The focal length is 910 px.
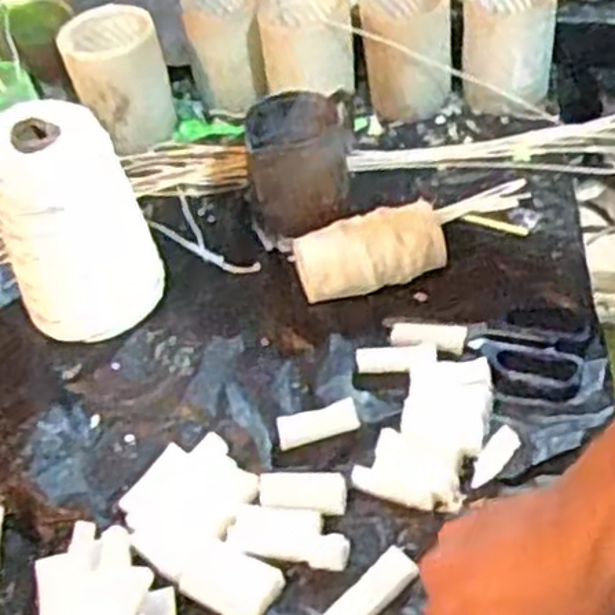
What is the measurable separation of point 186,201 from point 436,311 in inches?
11.24

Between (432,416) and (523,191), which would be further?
(523,191)

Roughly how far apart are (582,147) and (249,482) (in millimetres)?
468

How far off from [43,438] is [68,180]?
0.20 m

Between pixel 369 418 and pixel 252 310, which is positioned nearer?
pixel 369 418

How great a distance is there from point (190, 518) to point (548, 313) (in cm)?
33.6

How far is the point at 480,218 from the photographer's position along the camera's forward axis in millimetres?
830

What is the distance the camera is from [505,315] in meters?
0.75

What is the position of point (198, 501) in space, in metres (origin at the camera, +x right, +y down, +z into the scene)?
(-0.080, 0.143, 0.668)

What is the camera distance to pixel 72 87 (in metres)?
0.95

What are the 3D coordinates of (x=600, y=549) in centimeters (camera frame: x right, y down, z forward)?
(13.1, 10.8, 39.4)

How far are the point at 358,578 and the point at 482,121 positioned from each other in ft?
1.67

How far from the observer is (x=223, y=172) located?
3.025ft

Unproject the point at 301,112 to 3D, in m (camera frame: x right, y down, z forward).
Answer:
(-0.004, -0.175, 0.827)

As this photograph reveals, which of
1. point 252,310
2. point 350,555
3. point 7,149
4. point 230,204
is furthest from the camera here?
point 230,204

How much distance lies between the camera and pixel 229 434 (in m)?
0.72

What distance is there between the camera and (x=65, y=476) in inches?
27.61

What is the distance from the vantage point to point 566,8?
937mm

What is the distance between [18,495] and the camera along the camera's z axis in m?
0.69

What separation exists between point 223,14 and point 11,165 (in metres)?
0.33

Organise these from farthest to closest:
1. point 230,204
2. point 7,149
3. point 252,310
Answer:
point 230,204
point 252,310
point 7,149

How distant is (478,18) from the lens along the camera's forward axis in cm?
85.7
